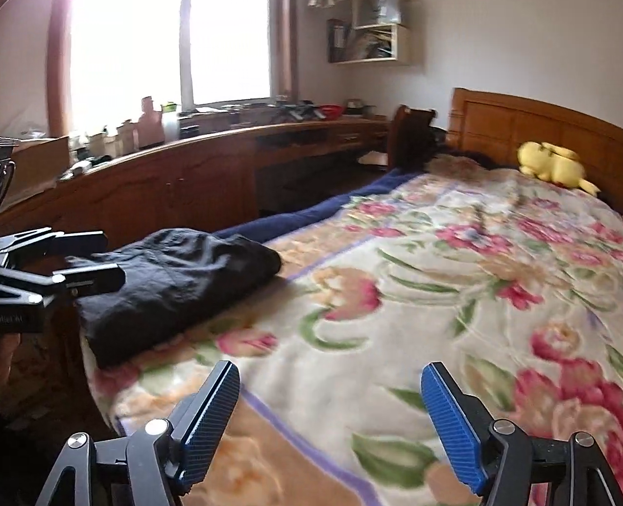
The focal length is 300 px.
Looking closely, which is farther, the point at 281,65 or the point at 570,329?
the point at 281,65

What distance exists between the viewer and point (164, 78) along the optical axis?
4.724 ft

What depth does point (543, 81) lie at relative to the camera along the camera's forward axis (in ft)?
3.932

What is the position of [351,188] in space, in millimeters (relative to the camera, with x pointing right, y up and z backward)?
(191, 315, -1473)

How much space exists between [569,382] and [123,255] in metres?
0.780

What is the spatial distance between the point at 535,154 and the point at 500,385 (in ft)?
4.624

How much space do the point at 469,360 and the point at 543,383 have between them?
0.368 ft

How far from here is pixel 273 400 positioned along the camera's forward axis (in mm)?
304

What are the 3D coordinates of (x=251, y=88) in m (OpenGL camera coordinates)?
(-0.405, 1.088, -1.800)

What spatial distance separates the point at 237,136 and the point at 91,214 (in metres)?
0.672

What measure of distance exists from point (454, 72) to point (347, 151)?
0.918 meters

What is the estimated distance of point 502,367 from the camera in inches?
12.61

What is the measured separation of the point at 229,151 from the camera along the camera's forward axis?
1222 mm

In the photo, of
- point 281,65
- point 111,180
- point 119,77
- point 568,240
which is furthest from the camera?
point 281,65

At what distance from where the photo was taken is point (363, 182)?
4.951 feet

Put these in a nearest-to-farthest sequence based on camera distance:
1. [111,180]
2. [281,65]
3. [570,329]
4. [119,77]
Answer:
1. [570,329]
2. [111,180]
3. [119,77]
4. [281,65]

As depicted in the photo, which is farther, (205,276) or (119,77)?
(119,77)

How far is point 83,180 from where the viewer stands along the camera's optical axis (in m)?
0.845

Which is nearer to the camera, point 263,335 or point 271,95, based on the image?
point 263,335

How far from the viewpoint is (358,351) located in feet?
1.219

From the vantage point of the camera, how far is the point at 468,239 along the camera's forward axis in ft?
2.251

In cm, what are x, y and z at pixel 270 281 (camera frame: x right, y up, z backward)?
(-7.3, -4.9, -53.6)

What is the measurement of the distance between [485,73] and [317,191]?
4.345ft
